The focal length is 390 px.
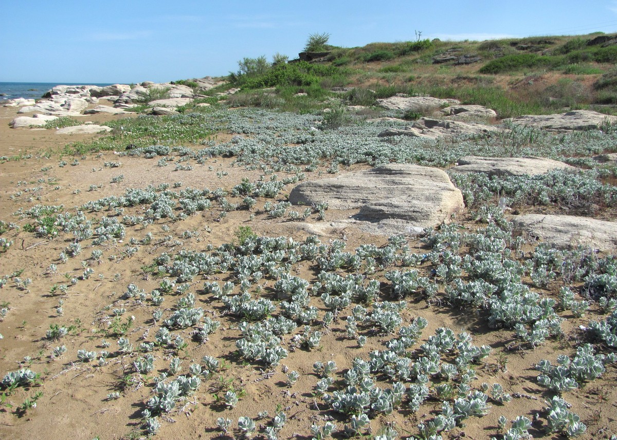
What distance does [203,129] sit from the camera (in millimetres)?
15539

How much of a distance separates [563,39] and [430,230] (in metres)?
48.1

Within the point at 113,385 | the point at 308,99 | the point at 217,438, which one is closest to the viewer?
the point at 217,438

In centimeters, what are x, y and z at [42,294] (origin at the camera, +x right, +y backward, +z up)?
(-333, -491, -93)

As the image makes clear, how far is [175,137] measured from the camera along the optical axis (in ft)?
46.9

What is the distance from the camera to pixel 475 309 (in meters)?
4.23

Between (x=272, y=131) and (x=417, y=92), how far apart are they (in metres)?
13.0

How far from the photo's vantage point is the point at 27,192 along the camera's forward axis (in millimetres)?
8906

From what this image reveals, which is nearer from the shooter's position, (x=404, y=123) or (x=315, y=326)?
(x=315, y=326)

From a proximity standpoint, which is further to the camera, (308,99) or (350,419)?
(308,99)

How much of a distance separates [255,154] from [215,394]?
8.78 meters

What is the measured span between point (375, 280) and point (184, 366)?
2346mm

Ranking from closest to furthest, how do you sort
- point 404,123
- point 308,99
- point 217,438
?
point 217,438 → point 404,123 → point 308,99

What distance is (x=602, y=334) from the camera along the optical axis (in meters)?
3.55

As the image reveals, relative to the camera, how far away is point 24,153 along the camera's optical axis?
42.3 feet

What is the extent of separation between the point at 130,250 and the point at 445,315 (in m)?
4.53

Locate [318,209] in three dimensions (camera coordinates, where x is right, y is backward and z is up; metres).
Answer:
(0.17, -6.98, 0.19)

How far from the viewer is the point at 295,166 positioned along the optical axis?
10141mm

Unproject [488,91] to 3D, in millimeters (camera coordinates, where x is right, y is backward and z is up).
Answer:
(10474, -22750, 7471)

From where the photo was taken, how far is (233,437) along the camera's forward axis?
2885mm

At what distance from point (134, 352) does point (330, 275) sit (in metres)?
2.29

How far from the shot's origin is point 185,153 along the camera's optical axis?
11906 millimetres
